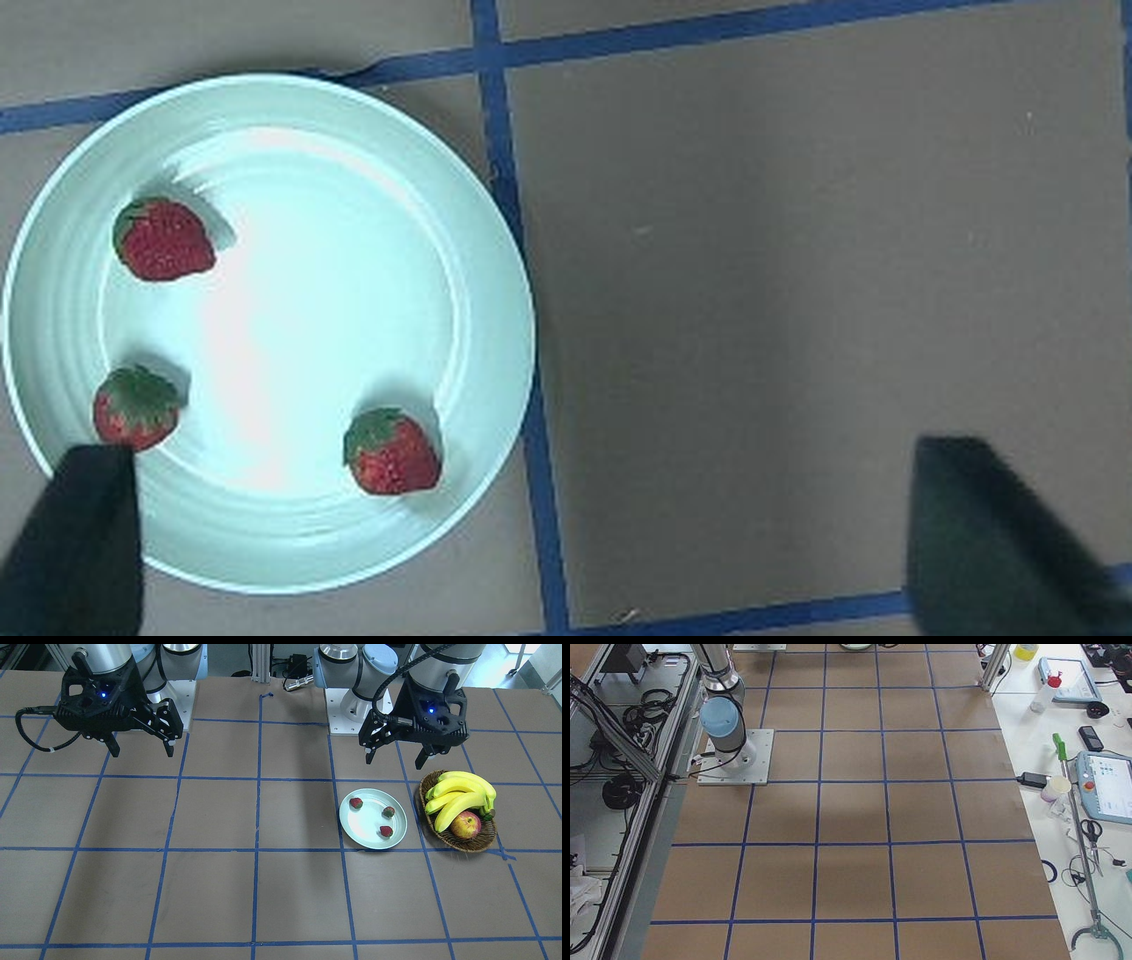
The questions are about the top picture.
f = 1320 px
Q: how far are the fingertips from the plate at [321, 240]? Roughly 13.4 inches
